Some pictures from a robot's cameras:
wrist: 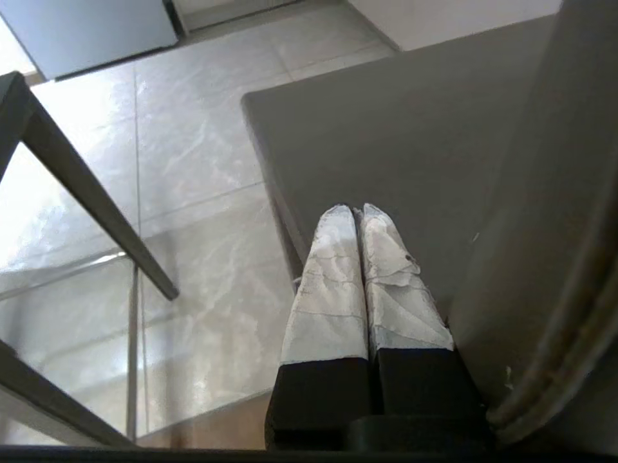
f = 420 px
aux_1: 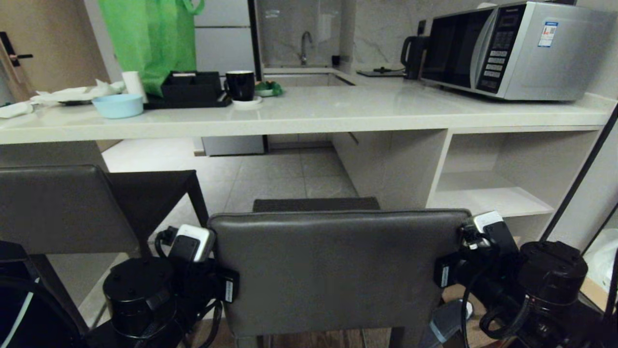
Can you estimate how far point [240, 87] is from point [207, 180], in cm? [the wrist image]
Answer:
About 43.2 centimetres
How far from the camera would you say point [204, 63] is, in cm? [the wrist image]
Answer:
About 154.8 centimetres
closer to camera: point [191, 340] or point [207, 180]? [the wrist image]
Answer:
Point [191, 340]
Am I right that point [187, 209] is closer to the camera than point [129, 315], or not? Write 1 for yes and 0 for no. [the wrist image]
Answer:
0
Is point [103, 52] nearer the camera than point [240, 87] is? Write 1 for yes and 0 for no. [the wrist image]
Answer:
0
